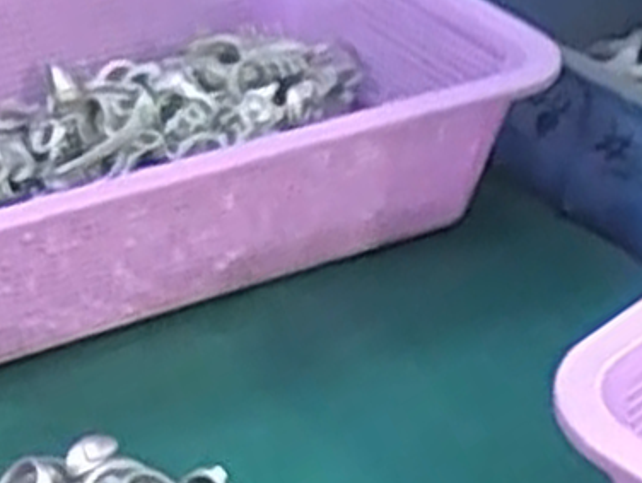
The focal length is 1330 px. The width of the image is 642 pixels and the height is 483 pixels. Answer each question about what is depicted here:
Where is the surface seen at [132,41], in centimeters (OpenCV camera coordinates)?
(-9.2, -9.7, 65.0)

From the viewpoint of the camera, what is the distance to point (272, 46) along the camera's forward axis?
60.6 centimetres

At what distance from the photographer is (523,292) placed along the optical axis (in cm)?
54.1

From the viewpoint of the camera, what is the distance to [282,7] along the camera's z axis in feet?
2.19

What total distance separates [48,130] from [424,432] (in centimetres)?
22.0

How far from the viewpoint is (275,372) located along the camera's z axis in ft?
1.60

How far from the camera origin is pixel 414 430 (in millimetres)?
470

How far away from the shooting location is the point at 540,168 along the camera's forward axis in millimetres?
599

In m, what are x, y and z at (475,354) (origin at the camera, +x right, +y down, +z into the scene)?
(0.058, 0.043, 0.514)

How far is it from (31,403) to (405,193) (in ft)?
0.56

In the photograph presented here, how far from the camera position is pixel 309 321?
1.709 feet

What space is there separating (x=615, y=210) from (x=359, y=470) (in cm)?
18.0

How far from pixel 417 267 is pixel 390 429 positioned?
105 millimetres

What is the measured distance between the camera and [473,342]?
1.701ft

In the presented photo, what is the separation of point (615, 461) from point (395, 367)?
15.3cm

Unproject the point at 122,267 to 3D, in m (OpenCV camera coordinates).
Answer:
(-0.074, 0.009, 0.496)

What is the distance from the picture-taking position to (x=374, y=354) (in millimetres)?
507

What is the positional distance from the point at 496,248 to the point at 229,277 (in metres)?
0.12
